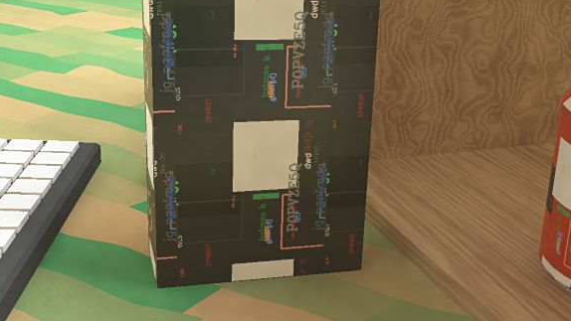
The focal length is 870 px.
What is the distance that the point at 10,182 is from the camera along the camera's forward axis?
0.426m

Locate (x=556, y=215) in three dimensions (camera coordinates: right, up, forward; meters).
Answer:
(0.109, -0.022, 0.343)

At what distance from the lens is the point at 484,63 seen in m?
0.491

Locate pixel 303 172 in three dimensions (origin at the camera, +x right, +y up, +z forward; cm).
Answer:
(0.8, -0.5, 35.8)

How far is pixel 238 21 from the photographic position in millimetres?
331

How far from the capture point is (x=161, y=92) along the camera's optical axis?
1.094 feet

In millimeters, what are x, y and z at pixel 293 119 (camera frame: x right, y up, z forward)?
(3, 16, 349)

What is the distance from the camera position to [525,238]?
1.297ft

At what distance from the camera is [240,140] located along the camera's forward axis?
347 millimetres

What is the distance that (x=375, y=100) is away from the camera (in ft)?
1.557

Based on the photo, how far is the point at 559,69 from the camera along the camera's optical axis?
0.510 m

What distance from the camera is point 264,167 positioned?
1.160ft
